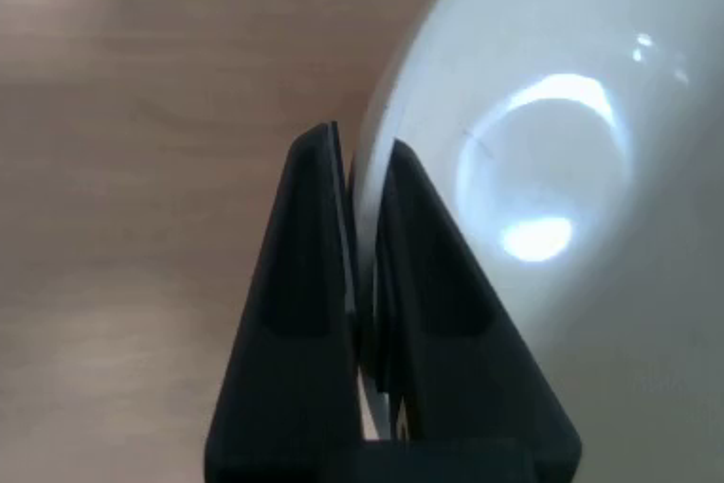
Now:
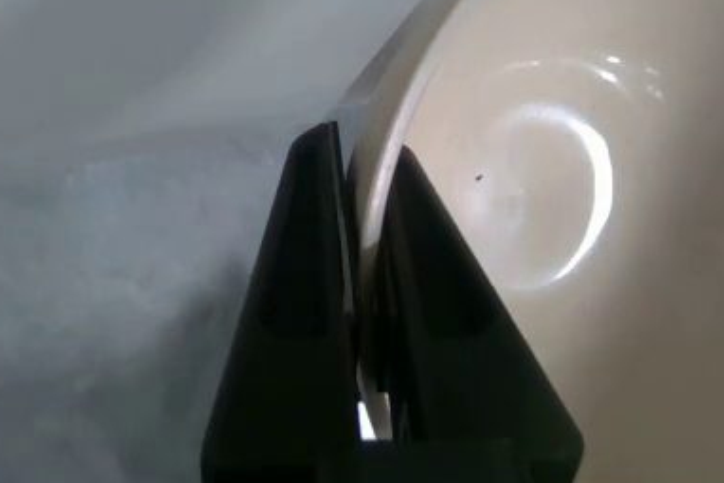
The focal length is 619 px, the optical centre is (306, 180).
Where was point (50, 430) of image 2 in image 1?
out of view
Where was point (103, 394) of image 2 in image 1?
out of view
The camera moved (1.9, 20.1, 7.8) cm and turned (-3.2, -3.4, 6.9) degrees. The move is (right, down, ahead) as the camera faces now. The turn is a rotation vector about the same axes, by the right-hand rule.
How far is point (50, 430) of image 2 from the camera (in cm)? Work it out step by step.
Same point in image 1: out of view, so can't triangulate
Estimated depth ≈ 70.7 cm
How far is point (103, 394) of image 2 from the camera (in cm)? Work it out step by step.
Same point in image 1: out of view, so can't triangulate
Estimated depth ≈ 72.1 cm
